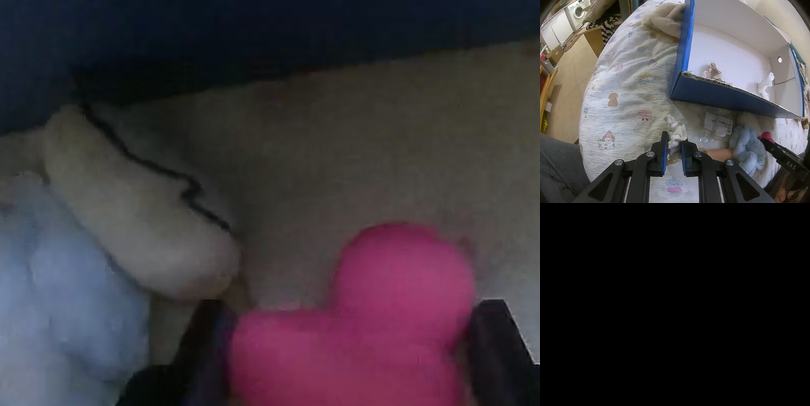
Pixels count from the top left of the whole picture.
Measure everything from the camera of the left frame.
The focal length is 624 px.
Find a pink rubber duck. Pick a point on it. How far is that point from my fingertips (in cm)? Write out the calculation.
Where the fingertips would meet: at (359, 331), depth ≈ 12.9 cm
Pink rubber duck: at (360, 359), depth ≈ 10.6 cm
Ahead = object depth - fingertip depth = 10.6 - 12.9 = -2.3 cm
Right of the fingertips ≈ 0.0 cm
Down from the fingertips ≈ -0.1 cm
Total distance = √(ahead² + right² + down²) = √((-2.3)² + 0.0² + (-0.1)²) = 2.3 cm
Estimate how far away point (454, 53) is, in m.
0.152
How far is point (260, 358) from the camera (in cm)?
10.8
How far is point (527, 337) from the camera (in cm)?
12.9
